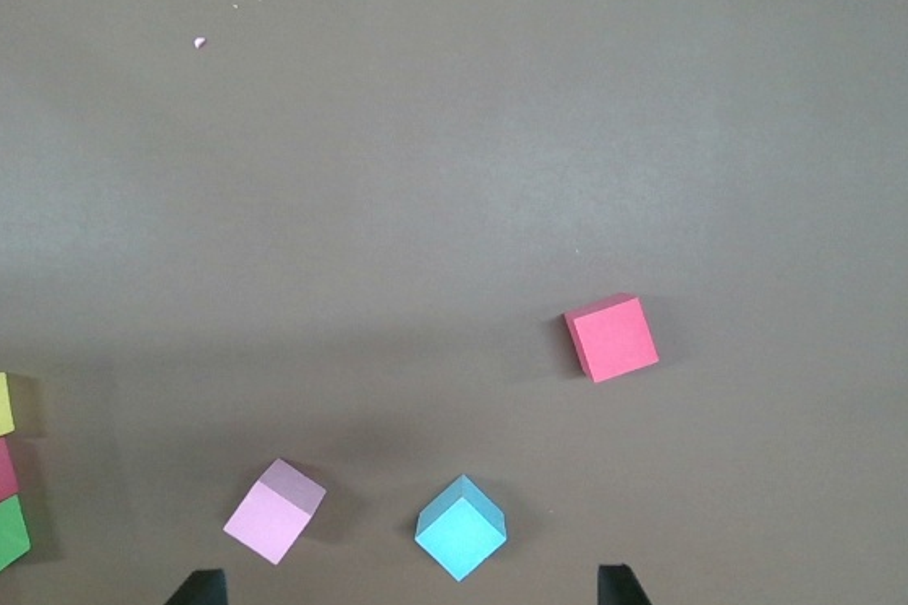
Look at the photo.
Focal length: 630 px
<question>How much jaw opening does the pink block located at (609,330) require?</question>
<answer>6.3cm</answer>
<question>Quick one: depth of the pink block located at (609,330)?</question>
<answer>54.3cm</answer>
